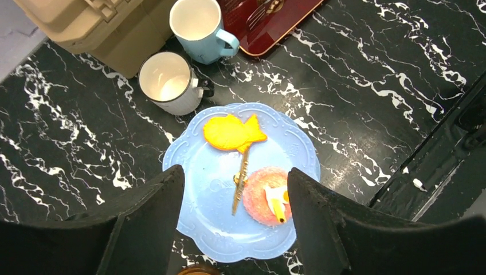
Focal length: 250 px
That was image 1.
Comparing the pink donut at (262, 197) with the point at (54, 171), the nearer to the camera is the pink donut at (262, 197).
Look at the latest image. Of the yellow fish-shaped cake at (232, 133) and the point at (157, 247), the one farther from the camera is the yellow fish-shaped cake at (232, 133).
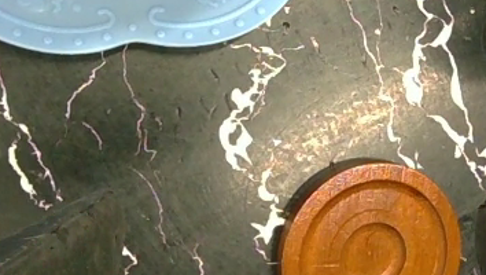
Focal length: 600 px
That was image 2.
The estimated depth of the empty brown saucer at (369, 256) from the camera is 33.5 centimeters.
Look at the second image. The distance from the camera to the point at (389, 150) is 33.5 centimeters.
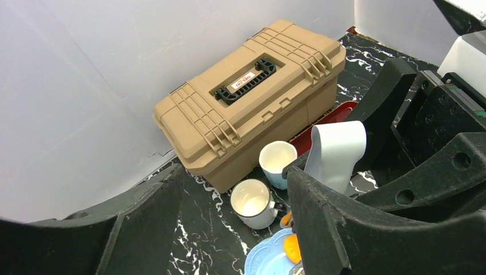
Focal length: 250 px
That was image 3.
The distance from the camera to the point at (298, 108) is 59.6 centimeters.
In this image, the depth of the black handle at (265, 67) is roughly 56.4 centimeters.
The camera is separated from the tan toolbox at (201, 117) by 52.2 centimeters.
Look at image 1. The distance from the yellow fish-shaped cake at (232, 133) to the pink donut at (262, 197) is 6.9 centimeters.
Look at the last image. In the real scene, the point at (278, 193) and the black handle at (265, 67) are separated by 30.2 centimeters, point to point.
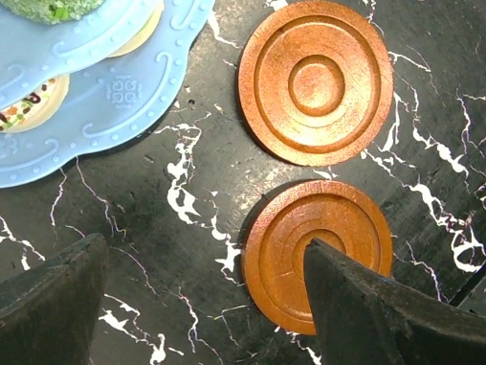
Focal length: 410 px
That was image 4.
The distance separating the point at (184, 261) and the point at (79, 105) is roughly 12.1 centimeters.
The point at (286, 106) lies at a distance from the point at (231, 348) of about 17.3 centimeters.
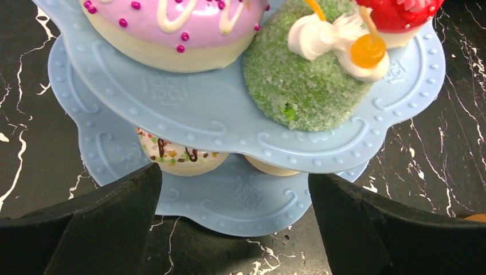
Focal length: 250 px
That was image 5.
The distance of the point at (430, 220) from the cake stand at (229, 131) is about 6.6 centimeters.
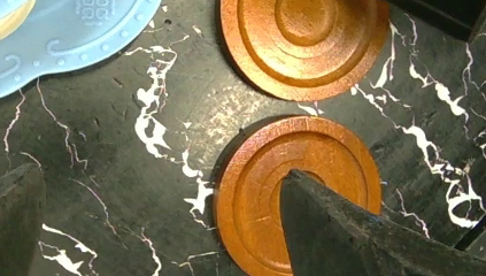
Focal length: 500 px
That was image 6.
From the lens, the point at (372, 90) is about 33.9 centimeters away.
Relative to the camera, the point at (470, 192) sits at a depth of 37.4 centimeters.
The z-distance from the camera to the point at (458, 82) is 35.9 centimeters.
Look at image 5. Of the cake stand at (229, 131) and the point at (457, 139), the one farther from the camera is the point at (457, 139).
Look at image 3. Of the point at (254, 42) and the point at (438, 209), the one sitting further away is the point at (254, 42).
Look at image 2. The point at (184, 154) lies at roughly 31.3 centimeters from the camera.
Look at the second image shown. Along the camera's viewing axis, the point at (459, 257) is 34.1 centimeters out.
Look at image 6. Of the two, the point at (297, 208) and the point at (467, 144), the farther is the point at (467, 144).
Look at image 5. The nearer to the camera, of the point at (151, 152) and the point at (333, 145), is the point at (333, 145).
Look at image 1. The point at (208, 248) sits 23.5 centimeters from the camera.
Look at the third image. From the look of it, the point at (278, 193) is 60.6 centimeters from the camera.
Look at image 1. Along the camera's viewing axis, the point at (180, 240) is 44.5 centimeters out.
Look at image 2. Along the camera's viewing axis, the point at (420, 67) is 33.2 centimeters out.
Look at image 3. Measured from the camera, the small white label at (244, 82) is 57.6 centimeters away.
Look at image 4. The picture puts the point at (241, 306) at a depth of 29.1 centimeters.
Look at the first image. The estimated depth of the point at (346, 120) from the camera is 45.7 centimeters.
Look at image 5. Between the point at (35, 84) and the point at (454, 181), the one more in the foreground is the point at (35, 84).
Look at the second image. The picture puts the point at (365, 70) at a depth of 32.6 centimeters.
